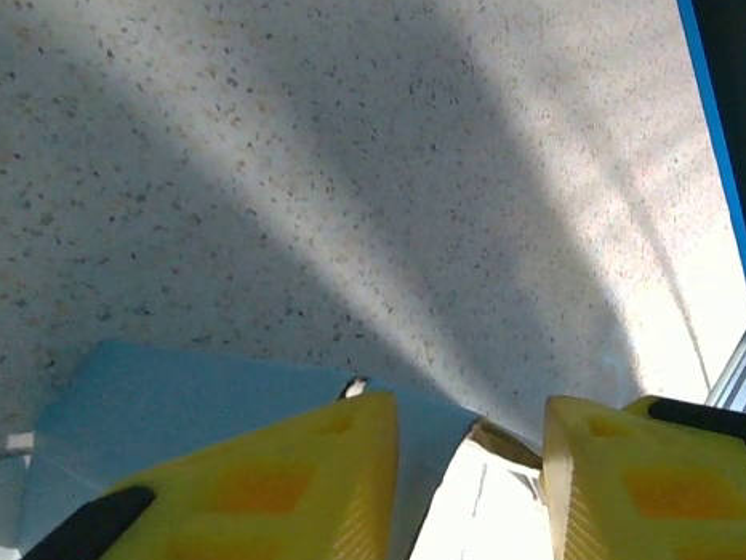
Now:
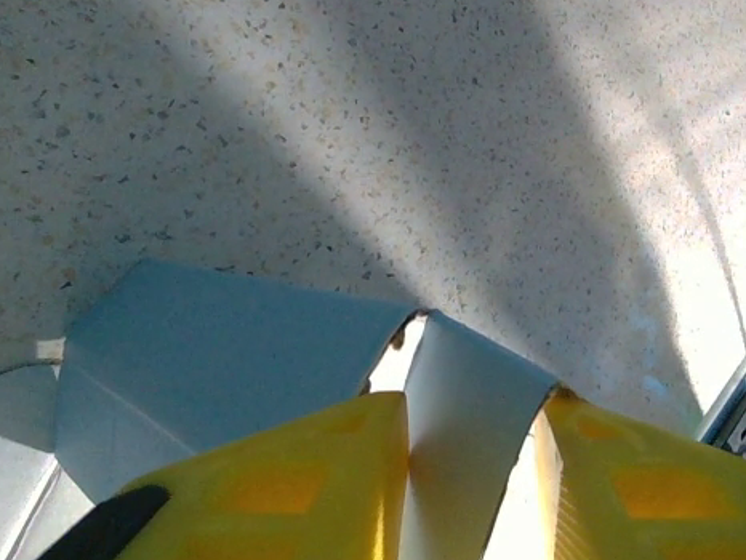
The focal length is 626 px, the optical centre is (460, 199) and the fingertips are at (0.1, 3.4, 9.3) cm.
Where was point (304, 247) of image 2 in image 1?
[277, 313]
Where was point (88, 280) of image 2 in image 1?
[70, 358]
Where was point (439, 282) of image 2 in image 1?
[407, 339]
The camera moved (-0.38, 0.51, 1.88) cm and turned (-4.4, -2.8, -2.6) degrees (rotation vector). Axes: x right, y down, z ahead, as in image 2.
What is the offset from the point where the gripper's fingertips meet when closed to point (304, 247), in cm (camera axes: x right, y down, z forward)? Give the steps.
Match in image 1: (277, 313)
Lens distortion: small
With the camera's turn undone = (277, 313) rotated by (4.4, 2.8, 2.6) degrees = (308, 255)
Parallax in y = 255 - 247 = 8 px, too small to triangulate
Estimated depth ~ 23.4 cm
Right of the camera = (x - centre x) * depth / focal length = (304 - 460) * 23.4 / 626 = -5.8 cm
Down from the camera = (y - centre y) * depth / focal length = (247 - 199) * 23.4 / 626 = 1.8 cm
From the fingertips = (right, down, depth) - fingertips = (-5.8, 1.8, 23.4) - (0.1, 3.4, 9.3) = (-5.9, -1.6, 14.1) cm
Is that point where the fingertips would close? no
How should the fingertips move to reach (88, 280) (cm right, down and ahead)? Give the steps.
Match in image 1: (70, 358)
Lens distortion: small
With the camera's turn undone = (70, 358) rotated by (4.4, 2.8, 2.6) degrees = (111, 288)
Parallax in x = 111 - 88 = 23 px
Pixels from centre = 111 - 460 = -349 px
Depth = (focal length * move right - pixels from centre * move ahead) / parallax = (626 * (-0.38) - (-349) * 1.88) / 23 = (-237.88 - (-656.12)) / 23 = 418.24 / 23 = 18.2 cm
Right of the camera ~ -11.0 cm
Down from the camera ~ 2.4 cm
From the fingertips = (right, down, depth) - fingertips = (-11.0, 2.4, 18.2) - (0.1, 3.4, 9.3) = (-11.1, -1.0, 8.9) cm
Is that point where the fingertips would close? no
